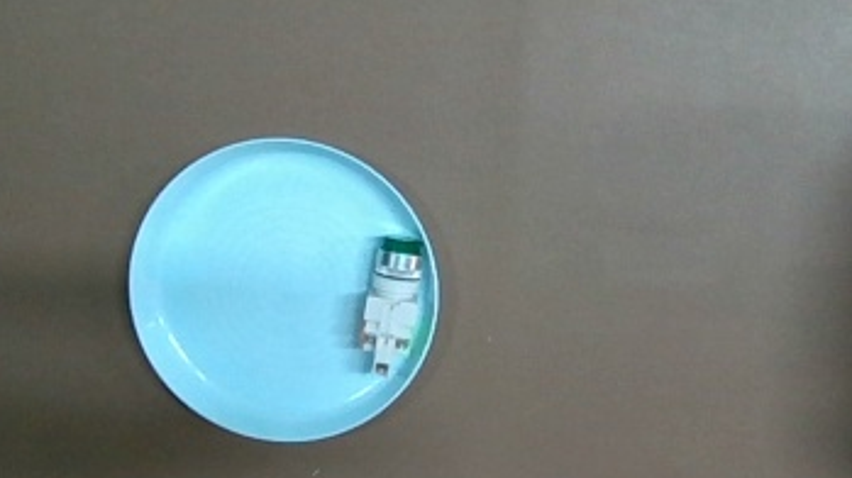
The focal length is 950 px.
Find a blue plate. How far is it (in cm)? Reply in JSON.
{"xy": [252, 254], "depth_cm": 57.4}
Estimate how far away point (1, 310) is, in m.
0.583
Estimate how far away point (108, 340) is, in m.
0.587
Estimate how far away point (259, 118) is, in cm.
56.2
